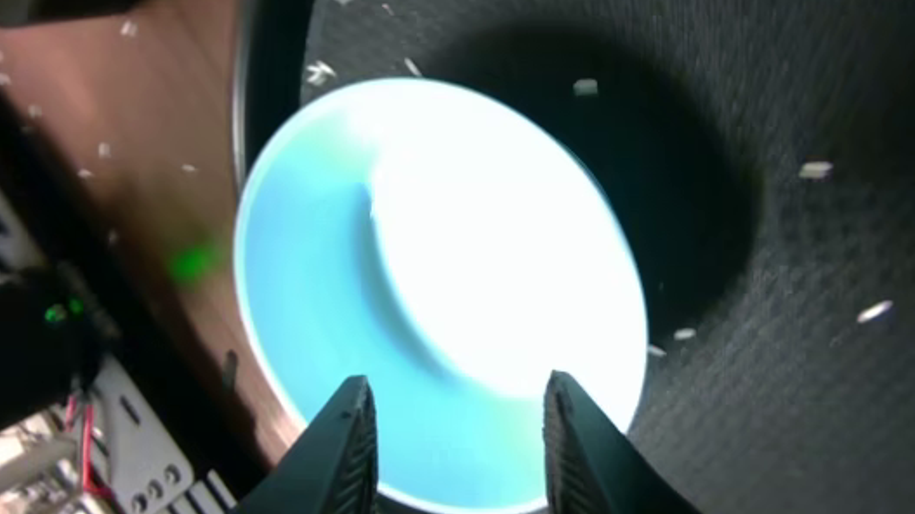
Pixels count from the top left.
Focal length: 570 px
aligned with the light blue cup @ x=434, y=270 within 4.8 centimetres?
yes
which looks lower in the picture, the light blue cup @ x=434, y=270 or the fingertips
the fingertips
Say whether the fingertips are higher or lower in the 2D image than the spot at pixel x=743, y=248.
lower
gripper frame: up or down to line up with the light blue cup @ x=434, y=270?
down
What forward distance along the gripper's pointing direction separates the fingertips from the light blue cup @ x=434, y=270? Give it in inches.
3.9 inches
